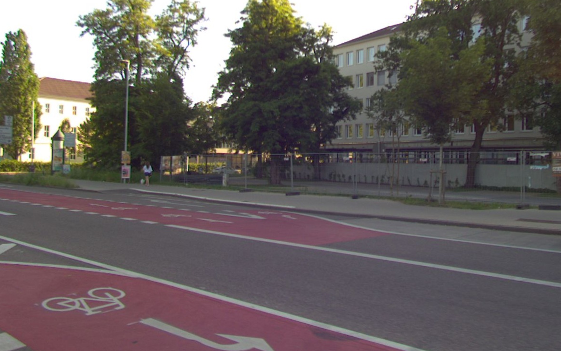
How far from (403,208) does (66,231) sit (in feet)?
37.9

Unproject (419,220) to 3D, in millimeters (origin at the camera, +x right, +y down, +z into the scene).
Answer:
(4111, 1307, 14017)

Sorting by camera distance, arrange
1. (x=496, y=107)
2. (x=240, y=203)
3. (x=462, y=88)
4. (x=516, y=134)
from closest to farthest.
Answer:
(x=462, y=88) < (x=240, y=203) < (x=496, y=107) < (x=516, y=134)

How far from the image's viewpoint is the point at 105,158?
42410 mm

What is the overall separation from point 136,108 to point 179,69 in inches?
385

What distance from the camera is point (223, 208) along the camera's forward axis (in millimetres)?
19086

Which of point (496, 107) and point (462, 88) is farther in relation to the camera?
point (496, 107)

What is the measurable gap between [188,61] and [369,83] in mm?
23601

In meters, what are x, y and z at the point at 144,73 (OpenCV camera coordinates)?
(-13.12, -9.69, 46.52)

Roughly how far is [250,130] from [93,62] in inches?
804

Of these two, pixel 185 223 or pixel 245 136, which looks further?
pixel 245 136

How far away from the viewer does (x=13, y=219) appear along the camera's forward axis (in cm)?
1262

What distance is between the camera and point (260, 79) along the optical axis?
36.3 meters

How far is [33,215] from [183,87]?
39.4 m

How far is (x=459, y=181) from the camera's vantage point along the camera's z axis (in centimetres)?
4049

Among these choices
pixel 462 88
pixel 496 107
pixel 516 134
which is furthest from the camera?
pixel 516 134

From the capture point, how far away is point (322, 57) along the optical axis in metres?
51.8

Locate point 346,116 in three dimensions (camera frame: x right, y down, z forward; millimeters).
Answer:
(7287, -6347, 52007)

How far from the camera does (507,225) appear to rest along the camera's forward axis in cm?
1253

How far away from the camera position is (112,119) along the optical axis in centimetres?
4249

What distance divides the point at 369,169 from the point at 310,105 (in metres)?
15.3

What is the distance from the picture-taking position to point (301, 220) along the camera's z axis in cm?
1388

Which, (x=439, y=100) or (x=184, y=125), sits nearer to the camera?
(x=439, y=100)
